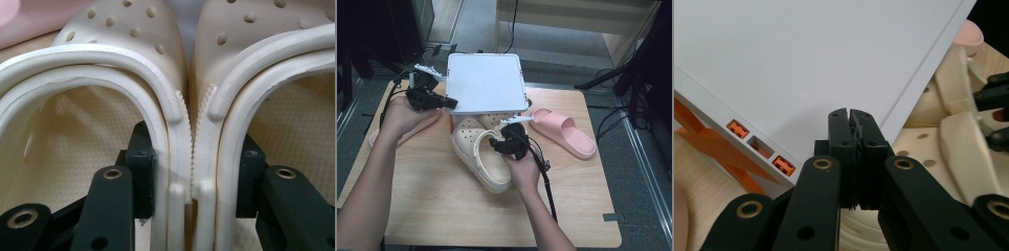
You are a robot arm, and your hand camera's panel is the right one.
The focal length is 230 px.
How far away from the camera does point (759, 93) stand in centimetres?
11.1

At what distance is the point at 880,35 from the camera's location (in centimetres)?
15.4

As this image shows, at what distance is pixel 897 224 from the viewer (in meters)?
0.07

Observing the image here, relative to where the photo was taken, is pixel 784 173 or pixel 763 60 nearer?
pixel 784 173

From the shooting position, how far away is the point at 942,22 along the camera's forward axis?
179mm

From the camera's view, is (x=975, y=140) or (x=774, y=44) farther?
(x=975, y=140)

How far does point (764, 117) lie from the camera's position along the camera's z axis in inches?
4.18

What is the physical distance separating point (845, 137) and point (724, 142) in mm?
85

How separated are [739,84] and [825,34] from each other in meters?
0.06

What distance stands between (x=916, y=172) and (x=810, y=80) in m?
0.08

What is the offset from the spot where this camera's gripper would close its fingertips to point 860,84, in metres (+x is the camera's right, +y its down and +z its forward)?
(0.009, -0.026, 0.019)

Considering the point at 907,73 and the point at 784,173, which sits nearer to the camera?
the point at 784,173

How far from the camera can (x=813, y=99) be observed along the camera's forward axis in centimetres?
11.9

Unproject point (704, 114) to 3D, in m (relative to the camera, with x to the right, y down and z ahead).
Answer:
(-0.062, -0.005, 0.098)

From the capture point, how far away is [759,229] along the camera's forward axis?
0.162ft

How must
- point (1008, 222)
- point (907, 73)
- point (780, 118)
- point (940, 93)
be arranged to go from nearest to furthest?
point (1008, 222)
point (780, 118)
point (907, 73)
point (940, 93)

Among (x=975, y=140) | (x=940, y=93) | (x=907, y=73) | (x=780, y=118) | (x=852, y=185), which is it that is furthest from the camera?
(x=940, y=93)

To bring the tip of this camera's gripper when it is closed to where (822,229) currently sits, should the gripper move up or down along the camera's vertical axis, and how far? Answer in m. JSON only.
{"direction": "down", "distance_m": 0.020}

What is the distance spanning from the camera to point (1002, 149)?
0.20 meters

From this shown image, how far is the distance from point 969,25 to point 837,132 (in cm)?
48.4

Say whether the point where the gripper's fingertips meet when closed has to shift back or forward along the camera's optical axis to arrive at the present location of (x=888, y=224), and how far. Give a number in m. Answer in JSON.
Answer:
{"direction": "back", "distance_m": 0.038}

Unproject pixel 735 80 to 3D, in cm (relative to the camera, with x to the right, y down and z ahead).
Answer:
(-5.3, -2.3, 11.0)

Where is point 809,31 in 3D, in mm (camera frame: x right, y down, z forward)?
(-20, -57, 138)

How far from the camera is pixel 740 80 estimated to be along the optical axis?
11.1 centimetres

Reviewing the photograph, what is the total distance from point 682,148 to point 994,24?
2.183 ft

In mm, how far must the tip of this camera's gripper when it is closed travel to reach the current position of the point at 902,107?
39
